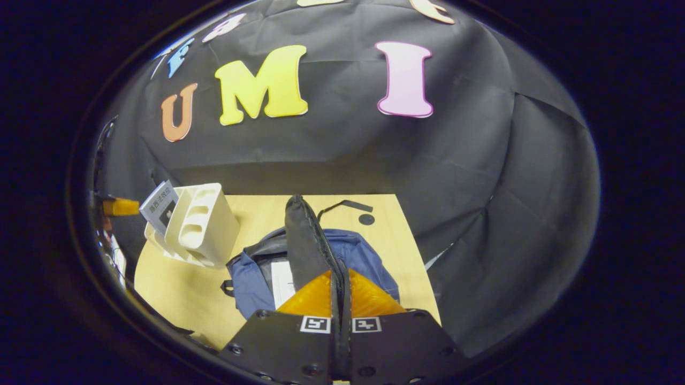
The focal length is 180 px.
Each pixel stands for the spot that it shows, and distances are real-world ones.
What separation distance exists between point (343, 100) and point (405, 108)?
196mm

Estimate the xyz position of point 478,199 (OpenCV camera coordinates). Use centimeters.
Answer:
(64.5, -5.3, 62.9)

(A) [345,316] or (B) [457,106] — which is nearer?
(A) [345,316]

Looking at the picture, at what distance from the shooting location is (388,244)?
1.804ft

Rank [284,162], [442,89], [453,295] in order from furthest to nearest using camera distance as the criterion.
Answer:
1. [453,295]
2. [284,162]
3. [442,89]

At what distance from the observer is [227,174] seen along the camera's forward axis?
2.177 ft

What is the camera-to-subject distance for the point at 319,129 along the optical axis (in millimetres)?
527

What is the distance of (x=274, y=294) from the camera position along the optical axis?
392mm

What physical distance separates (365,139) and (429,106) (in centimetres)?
26.2

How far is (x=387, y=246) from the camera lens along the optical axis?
21.36 inches

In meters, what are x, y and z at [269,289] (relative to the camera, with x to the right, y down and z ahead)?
(-0.188, 0.246, 0.405)

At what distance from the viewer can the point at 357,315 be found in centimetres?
7.8

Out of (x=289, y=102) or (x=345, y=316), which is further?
(x=289, y=102)

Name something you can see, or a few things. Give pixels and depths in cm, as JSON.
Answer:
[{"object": "white book", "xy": [281, 283], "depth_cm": 41.6}, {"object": "bag", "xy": [358, 256], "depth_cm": 46.0}, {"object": "bookshelf", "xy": [200, 224], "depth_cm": 39.9}, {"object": "black strap", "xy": [363, 207], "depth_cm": 68.0}]

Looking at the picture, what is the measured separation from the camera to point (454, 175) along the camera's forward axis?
0.583 metres

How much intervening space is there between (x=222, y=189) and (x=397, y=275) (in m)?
0.858

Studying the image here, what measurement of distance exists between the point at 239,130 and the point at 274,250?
20.17 inches

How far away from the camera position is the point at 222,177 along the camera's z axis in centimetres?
67.3
